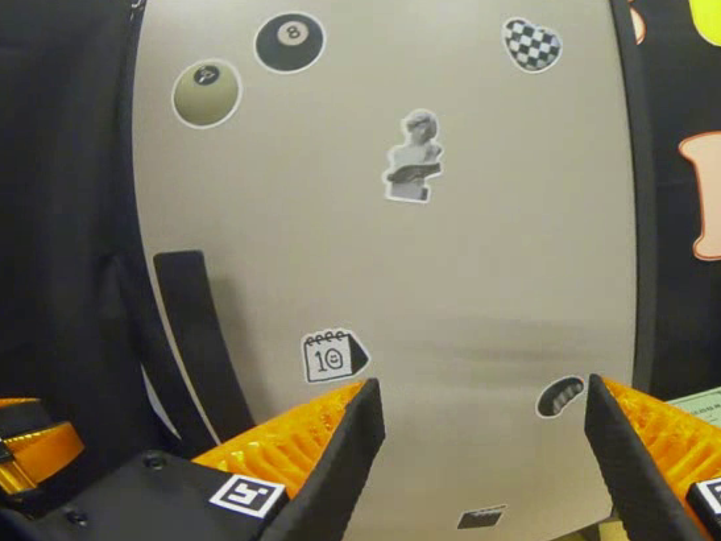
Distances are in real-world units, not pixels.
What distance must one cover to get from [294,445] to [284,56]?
22.6 cm

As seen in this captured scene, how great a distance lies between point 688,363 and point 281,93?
96.0cm

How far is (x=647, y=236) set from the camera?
0.275 meters

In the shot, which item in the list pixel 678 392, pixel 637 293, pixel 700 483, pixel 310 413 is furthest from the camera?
pixel 678 392

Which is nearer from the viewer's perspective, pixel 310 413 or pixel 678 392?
pixel 310 413

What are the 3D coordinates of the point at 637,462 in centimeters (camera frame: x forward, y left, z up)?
(7.8, -6.2, -5.7)

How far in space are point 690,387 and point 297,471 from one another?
994 mm

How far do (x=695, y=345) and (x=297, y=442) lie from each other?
93.6cm

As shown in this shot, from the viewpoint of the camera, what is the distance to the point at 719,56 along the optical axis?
550 mm

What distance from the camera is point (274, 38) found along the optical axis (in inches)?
8.54

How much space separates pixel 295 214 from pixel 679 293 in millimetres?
817

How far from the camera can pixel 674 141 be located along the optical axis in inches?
24.88

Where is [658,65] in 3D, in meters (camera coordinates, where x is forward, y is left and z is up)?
(0.612, -0.597, 0.480)

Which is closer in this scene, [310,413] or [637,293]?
[310,413]

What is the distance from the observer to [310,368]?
0.260 meters

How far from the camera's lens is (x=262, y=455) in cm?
10.1

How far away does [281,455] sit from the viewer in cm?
10.2

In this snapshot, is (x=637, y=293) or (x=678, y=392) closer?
(x=637, y=293)

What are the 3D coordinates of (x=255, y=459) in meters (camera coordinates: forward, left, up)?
(0.099, 0.031, -0.056)

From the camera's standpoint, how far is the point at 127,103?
21.3 centimetres

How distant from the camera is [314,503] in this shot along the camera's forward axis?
0.082 metres

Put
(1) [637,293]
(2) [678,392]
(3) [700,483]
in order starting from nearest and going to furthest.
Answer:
1. (3) [700,483]
2. (1) [637,293]
3. (2) [678,392]

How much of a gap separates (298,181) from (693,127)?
0.838 metres
